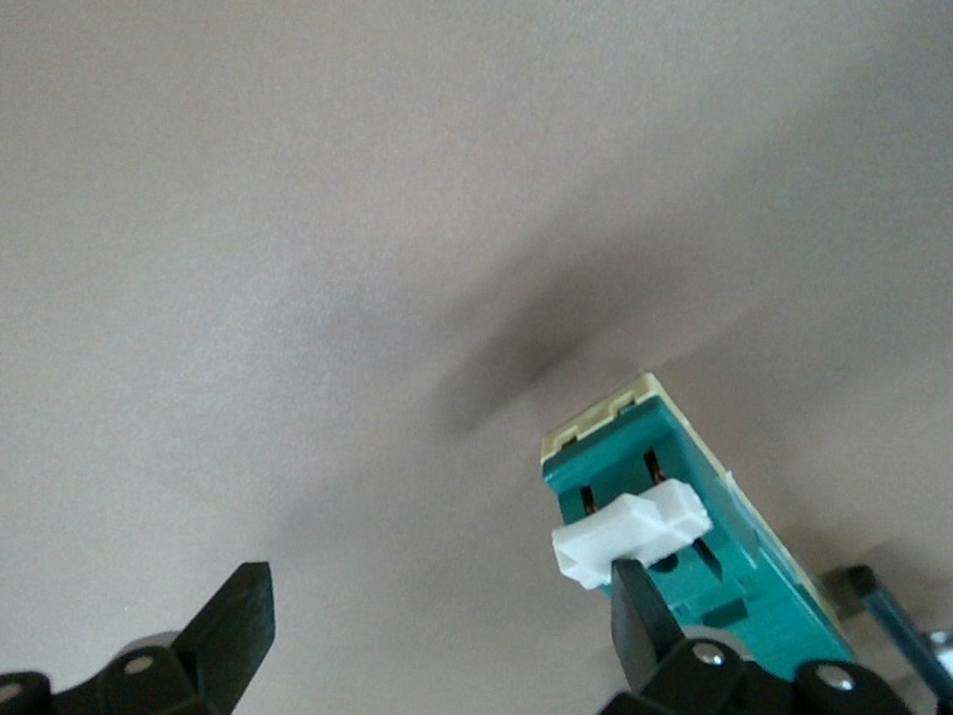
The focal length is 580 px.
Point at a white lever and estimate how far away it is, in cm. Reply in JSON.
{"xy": [629, 534], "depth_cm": 14.8}
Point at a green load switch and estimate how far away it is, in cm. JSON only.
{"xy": [749, 581], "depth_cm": 17.1}
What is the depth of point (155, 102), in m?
0.177
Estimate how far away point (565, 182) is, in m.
0.168
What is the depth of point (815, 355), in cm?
17.6
